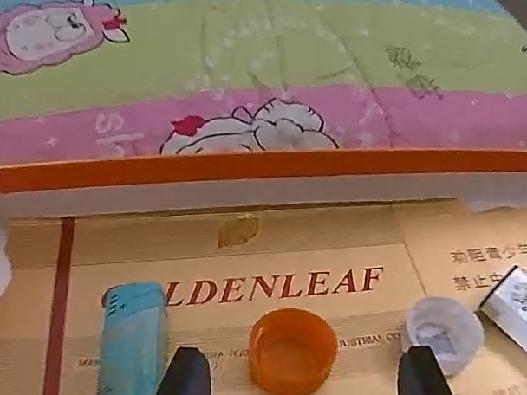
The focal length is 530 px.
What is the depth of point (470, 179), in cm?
24.9
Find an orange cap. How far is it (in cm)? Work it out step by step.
Location: (292, 351)
Endpoints: (249, 353), (335, 353)
Size in the image = 335 - 249 = 86 px
Physical size ~ 3.0 cm
Distance = focal length * physical size / size in the image = 530 * 3.0 / 86 = 18.5 cm
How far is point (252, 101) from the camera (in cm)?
29.3
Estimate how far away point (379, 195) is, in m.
0.245
